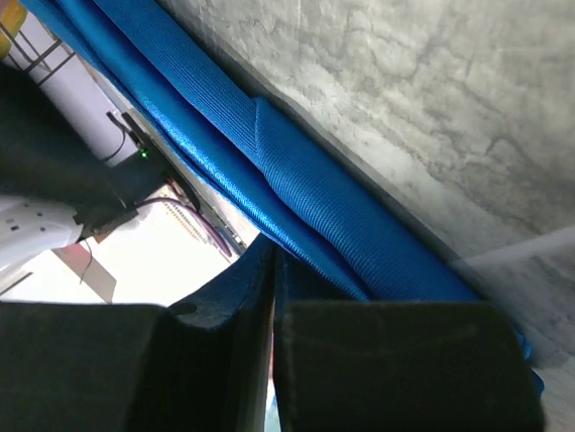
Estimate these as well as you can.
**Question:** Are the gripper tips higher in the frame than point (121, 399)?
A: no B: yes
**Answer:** B

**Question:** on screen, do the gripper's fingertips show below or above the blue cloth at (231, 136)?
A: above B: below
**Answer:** B

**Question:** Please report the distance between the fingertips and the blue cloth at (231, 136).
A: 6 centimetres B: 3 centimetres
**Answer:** A

